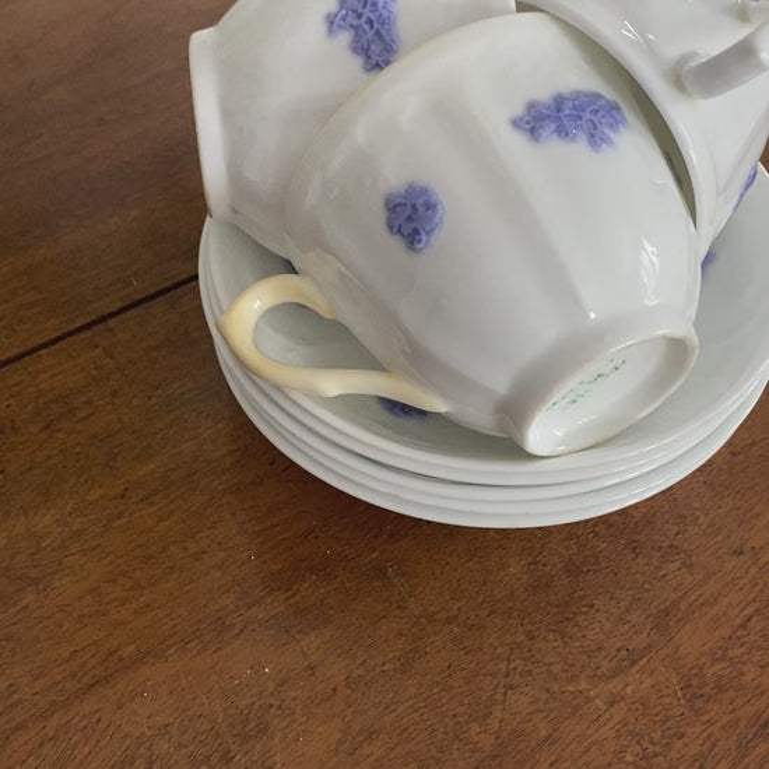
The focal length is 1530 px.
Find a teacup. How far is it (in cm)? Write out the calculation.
Position in the image: (492, 239)
Edges: (316, 143), (694, 353)
Size in the image = √((694 − 316)² + (353 − 143)²) = 432 px
True size ≈ 7.8 cm
Distance = focal length × true size / size in the image = 1530 × 7.8 / 432 = 27.6 cm
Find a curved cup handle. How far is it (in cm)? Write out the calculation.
Position in the image: (306, 376)
Edges: (231, 306), (446, 410)
Size in the image = √((446 − 231)² + (410 − 306)²) = 239 px
True size ≈ 4.6 cm
Distance = focal length × true size / size in the image = 1530 × 4.6 / 239 = 29.4 cm
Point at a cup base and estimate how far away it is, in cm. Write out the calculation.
Position in the image: (610, 396)
Edges: (527, 449), (690, 344)
Size in the image = √((690 − 527)² + (449 − 344)²) = 194 px
True size ≈ 3.7 cm
Distance = focal length × true size / size in the image = 1530 × 3.7 / 194 = 29.2 cm
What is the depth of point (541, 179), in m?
0.270
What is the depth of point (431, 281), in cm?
27.5
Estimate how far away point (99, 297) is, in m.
0.358
